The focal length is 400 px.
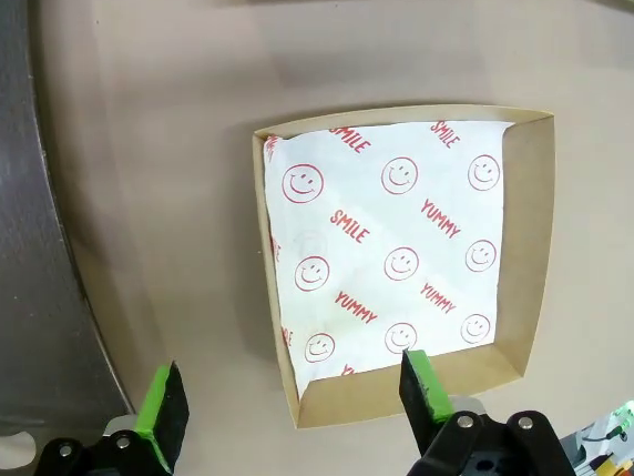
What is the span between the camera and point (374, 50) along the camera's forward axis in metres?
0.162

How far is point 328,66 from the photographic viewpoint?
0.162 meters

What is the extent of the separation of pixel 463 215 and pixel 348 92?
3.30 inches

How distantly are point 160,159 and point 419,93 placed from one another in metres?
0.120

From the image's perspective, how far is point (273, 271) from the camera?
6.50 inches

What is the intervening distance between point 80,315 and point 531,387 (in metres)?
0.292

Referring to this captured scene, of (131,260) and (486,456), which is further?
(131,260)

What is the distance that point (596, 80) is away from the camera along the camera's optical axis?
7.06 inches

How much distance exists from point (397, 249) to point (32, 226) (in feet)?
0.590

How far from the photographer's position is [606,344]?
0.817 feet

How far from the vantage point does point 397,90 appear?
169 millimetres

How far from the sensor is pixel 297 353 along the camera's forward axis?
0.671 feet

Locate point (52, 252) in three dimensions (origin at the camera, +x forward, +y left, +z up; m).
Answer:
(0.165, 0.128, -0.007)

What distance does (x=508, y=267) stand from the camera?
20.1 cm

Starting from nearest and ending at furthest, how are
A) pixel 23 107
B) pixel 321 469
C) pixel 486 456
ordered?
1. pixel 486 456
2. pixel 23 107
3. pixel 321 469

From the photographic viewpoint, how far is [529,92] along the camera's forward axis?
177 millimetres

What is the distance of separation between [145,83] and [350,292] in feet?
0.450

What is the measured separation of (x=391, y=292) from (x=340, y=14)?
13.5 cm

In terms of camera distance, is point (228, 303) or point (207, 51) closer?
point (207, 51)

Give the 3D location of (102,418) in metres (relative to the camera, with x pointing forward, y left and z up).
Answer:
(0.201, 0.129, -0.109)

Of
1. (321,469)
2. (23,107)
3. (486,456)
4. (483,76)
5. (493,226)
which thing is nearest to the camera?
(486,456)

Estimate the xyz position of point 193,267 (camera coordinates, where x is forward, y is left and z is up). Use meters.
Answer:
(0.182, 0.058, -0.014)

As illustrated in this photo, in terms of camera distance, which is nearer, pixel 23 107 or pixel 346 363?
pixel 23 107
